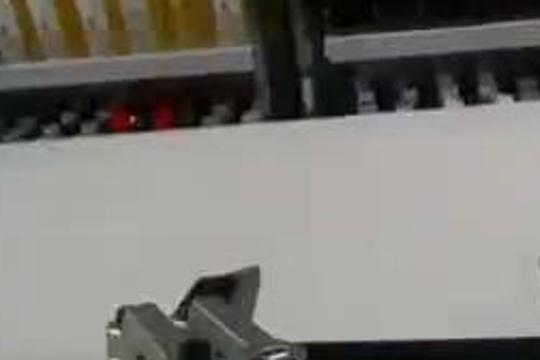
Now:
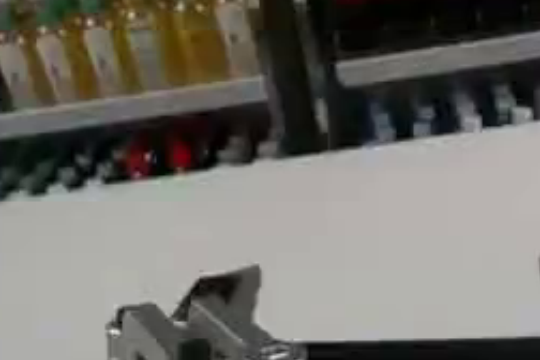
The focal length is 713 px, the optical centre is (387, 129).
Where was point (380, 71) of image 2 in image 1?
[367, 49]
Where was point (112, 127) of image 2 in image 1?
[98, 87]
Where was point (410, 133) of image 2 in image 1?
[393, 112]
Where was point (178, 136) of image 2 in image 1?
[164, 100]
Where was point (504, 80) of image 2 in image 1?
[489, 66]
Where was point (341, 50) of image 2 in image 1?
[330, 25]
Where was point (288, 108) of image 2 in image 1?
[274, 79]
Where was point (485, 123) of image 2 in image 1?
[467, 106]
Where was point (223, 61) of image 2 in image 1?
[213, 28]
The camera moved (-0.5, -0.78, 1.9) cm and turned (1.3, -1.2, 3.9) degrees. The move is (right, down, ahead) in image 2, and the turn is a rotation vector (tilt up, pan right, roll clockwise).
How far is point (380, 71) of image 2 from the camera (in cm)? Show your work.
Same point in image 1: (367, 49)
Lens distortion: small
With the camera's turn undone = (367, 49) rotated by (-1.3, 1.2, -3.9) degrees = (377, 66)
Disparity in y = 66 - 71 = -5 px, too small to triangulate
Depth ≈ 109.2 cm
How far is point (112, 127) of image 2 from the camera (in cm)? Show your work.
Same point in image 1: (98, 87)
Lens distortion: small
With the camera's turn undone = (98, 87) rotated by (-1.3, 1.2, -3.9) degrees = (114, 123)
Disparity in y = 123 - 127 = -4 px, too small to triangulate
Depth ≈ 133.1 cm
